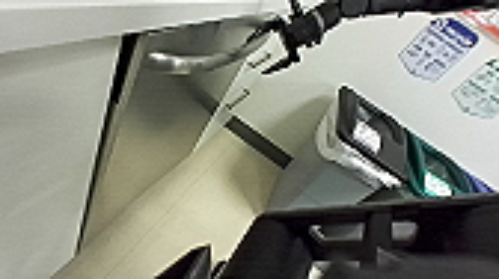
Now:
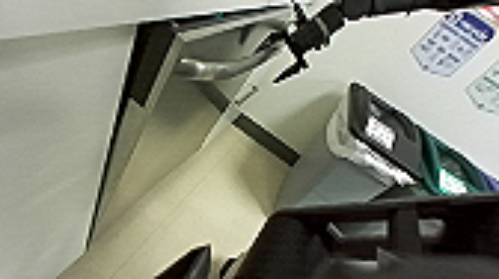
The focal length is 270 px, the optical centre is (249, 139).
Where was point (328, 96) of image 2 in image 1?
[319, 99]
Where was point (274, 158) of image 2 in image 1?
[267, 161]
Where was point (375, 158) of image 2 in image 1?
[363, 161]
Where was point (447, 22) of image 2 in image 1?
[432, 28]
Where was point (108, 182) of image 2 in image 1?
[96, 188]
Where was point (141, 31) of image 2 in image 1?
[125, 42]
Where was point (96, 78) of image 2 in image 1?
[84, 86]
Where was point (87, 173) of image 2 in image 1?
[77, 177]
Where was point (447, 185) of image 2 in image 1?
[432, 188]
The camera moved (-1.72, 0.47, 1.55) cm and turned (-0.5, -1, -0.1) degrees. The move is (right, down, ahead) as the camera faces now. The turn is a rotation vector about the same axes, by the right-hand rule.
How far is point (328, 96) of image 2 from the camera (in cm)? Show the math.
Match in image 1: (319, 99)
Lens distortion: small
With the camera's turn undone = (319, 99) rotated by (0.5, 1, 0.1) degrees = (324, 97)
Parallax in x = 324 - 328 = -4 px, too small to triangulate
Depth ~ 145.0 cm
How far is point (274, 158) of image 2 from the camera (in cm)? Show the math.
Match in image 1: (267, 161)
Lens distortion: small
With the camera's turn undone = (267, 161) rotated by (0.5, 1, 0.1) degrees = (272, 159)
Parallax in x = 272 - 274 = -2 px, too small to triangulate
Depth ~ 171.3 cm
